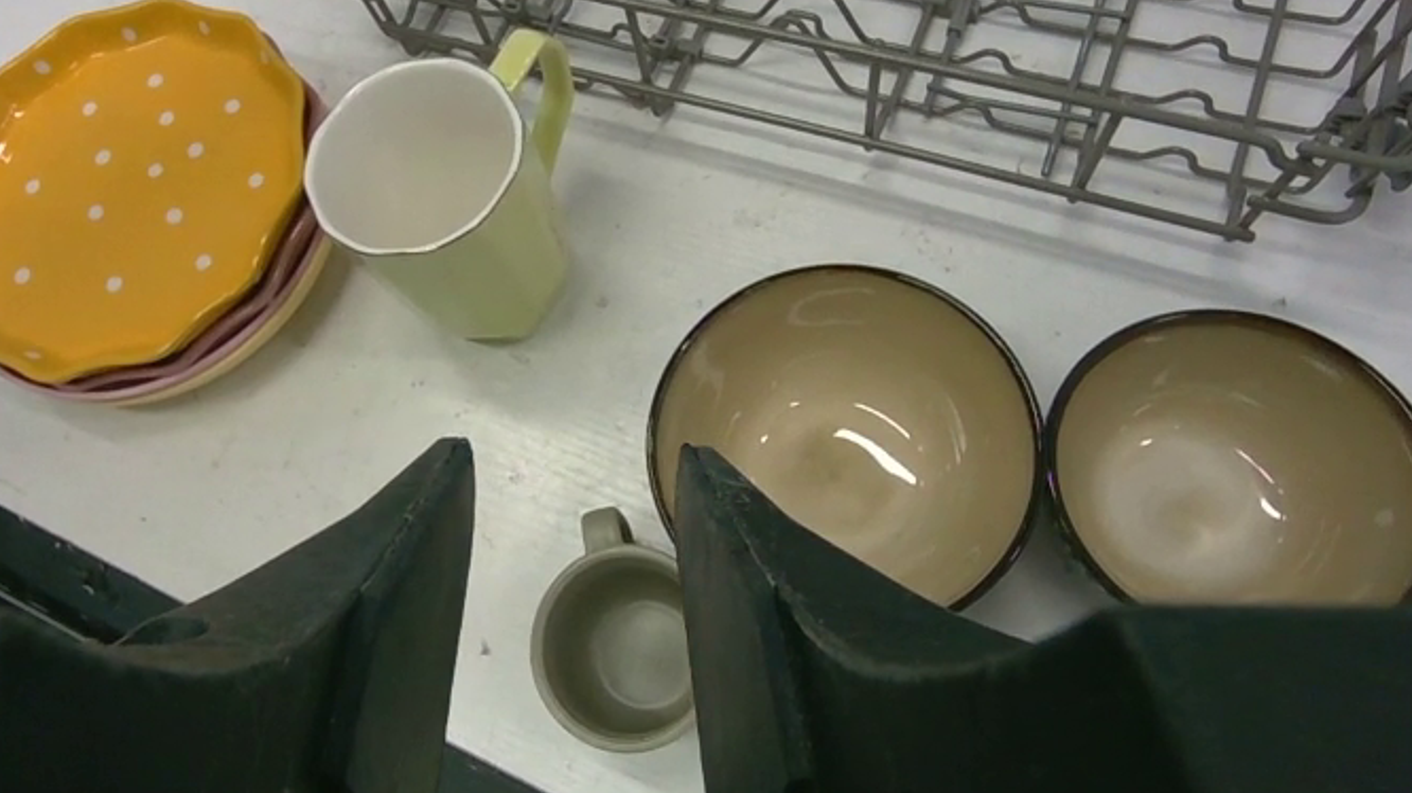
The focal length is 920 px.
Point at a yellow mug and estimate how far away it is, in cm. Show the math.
Location: (429, 164)
Edges: (432, 319), (442, 60)
Size in pixels = √((442 − 432)² + (319 − 60)²) = 259 px
Real size ≈ 9.7 cm
Distance from the camera = focal length × real size / size in pixels = 920 × 9.7 / 259 = 34.5 cm
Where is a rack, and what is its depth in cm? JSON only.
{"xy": [1116, 22], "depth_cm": 41.4}
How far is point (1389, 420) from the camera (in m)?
0.283
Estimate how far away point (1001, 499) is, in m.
0.302
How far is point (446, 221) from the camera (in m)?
0.367
